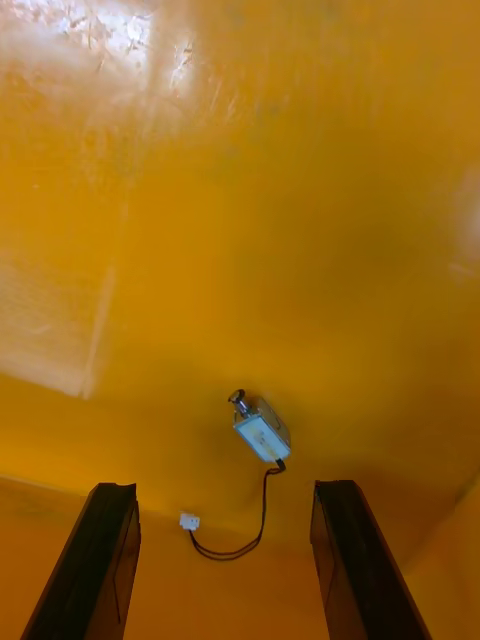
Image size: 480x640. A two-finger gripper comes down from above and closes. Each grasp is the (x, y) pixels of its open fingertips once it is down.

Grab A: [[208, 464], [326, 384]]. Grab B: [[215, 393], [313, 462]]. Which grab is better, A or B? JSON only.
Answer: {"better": "A", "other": "slips"}

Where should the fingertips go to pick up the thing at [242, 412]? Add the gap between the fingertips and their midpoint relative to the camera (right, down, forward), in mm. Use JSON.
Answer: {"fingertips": [[223, 448], [306, 403]], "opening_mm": 34, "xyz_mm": [12, 41, 138]}

